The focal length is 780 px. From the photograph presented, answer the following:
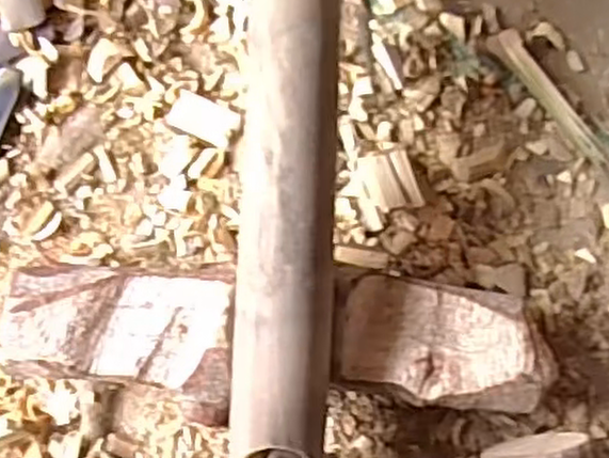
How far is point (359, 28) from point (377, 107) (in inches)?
2.47

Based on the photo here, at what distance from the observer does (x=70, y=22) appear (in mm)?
555

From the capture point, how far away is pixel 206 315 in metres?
0.477

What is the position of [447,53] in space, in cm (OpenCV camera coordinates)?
(10.5, -12.9, 58.1)

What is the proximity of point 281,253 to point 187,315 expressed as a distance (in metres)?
0.082

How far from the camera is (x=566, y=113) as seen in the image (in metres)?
0.572

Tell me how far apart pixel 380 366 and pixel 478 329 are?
2.56 inches

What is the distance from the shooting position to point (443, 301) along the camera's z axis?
1.611 ft

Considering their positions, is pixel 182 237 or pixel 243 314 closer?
pixel 243 314

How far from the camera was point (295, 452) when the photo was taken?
0.425 meters

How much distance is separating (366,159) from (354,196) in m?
0.029

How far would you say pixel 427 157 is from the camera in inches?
22.29

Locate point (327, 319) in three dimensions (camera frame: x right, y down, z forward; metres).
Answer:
(0.013, 0.053, 0.453)

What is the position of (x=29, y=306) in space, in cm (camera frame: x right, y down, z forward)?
(-16.3, 4.6, 45.3)

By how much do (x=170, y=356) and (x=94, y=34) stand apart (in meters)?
0.242

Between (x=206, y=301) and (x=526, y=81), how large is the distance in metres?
0.288

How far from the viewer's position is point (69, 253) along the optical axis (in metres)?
0.524

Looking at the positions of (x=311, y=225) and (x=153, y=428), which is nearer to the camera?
(x=311, y=225)

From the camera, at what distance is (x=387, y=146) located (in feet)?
1.850

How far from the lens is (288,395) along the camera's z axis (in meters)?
0.430

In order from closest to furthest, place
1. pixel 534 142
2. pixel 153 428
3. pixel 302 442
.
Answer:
pixel 302 442 → pixel 153 428 → pixel 534 142

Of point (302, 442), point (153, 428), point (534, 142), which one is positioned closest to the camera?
point (302, 442)
